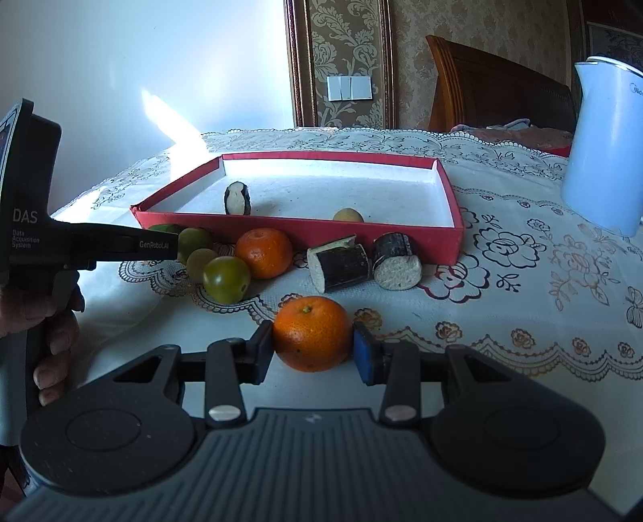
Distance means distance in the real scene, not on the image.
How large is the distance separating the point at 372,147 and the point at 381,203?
0.857 feet

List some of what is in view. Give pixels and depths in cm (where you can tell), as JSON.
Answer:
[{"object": "kettle", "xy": [607, 148]}, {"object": "desk", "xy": [522, 289], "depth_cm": 18.5}]

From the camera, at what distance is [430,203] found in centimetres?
31.3

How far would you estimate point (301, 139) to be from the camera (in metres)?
0.618

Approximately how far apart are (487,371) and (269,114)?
1009 millimetres

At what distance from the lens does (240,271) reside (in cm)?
19.7

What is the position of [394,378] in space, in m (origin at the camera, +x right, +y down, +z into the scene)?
(0.021, 0.032, 0.071)

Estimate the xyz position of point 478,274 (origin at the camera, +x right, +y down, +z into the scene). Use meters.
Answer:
(0.129, 0.016, 0.208)

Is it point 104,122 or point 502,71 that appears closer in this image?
point 104,122

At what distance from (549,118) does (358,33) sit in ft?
5.126

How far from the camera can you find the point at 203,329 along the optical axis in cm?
18.5

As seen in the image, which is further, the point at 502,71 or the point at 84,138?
the point at 502,71

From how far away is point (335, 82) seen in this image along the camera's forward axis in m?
0.901

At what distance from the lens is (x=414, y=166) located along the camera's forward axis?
0.357 metres

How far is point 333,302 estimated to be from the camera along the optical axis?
5.41 inches

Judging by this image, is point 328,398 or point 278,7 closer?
point 328,398

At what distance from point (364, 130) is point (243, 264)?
546mm

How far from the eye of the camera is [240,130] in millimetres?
747
